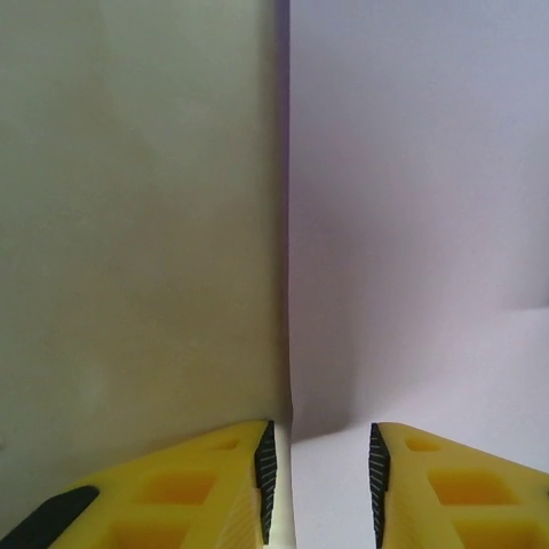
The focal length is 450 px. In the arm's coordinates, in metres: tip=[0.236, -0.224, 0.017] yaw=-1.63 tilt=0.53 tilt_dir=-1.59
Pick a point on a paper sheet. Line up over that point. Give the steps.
Paper sheet: at (469, 136)
Where the gripper would land: (312, 427)
Error right in the picture ≈ 0.034 m
Error up in the picture ≈ 0.059 m
Picture right, in the arm's axes = (cos(yaw), sin(yaw)) = (cos(-1.63), sin(-1.63)) = (-0.059, -0.998)
Picture up, in the arm's axes = (-sin(yaw), cos(yaw)) = (0.998, -0.059)
Move = error right × picture right + error up × picture up = 0.034 × (-0.059, -0.998) + 0.059 × (0.998, -0.059) = (0.057, -0.037) m
New position = tip + move = (0.236, -0.224) + (0.057, -0.037) = (0.293, -0.261) m
Distance to move = √(0.057² + (-0.037)²) = 0.068 m
Lined up already (within 0.02 m)? 0.068 ≥ 0.02, so no
